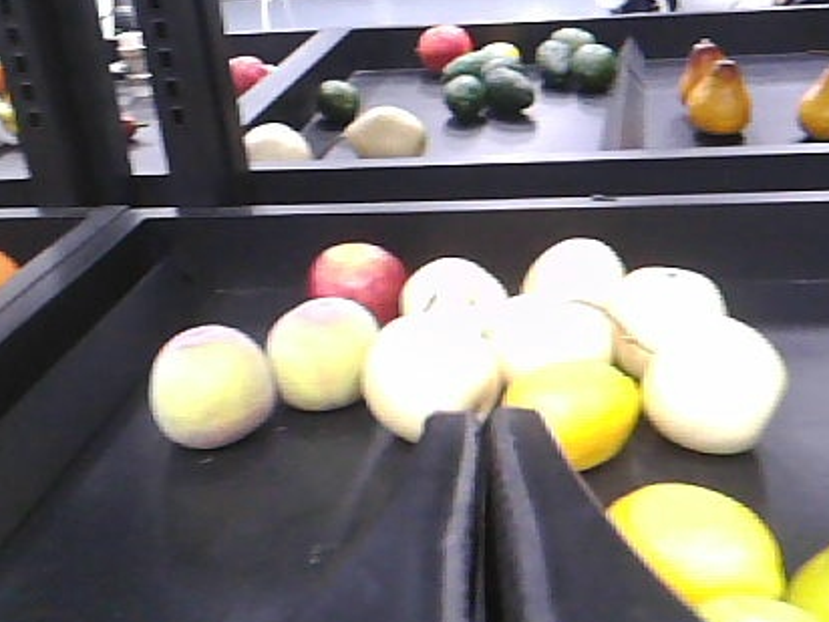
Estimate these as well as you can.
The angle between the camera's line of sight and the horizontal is 27 degrees.
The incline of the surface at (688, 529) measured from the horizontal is 14 degrees.
